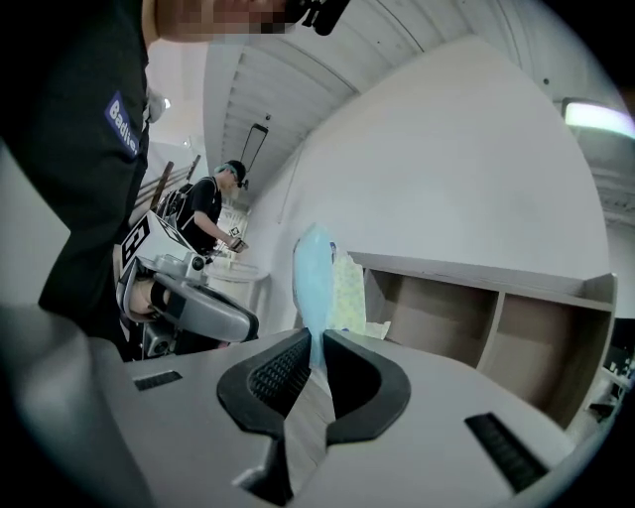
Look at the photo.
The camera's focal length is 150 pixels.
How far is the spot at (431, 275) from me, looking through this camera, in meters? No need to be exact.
Roughly 0.27 m
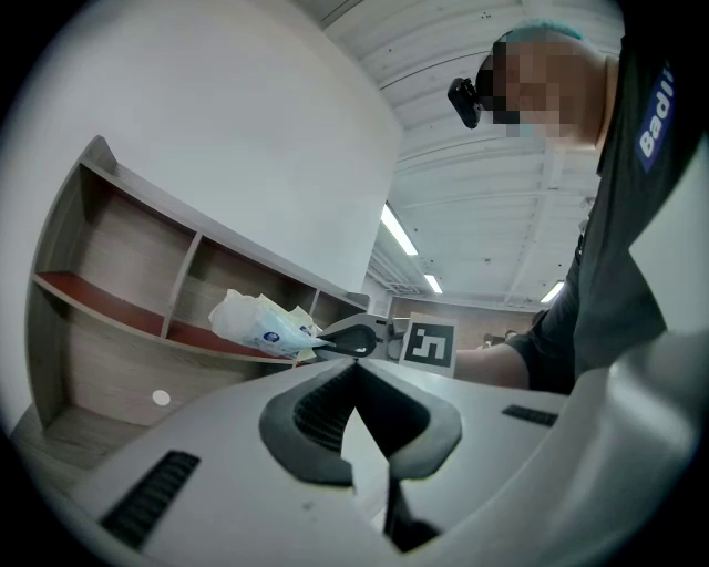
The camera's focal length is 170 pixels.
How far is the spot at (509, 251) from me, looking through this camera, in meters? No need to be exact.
Roughly 2.37 m
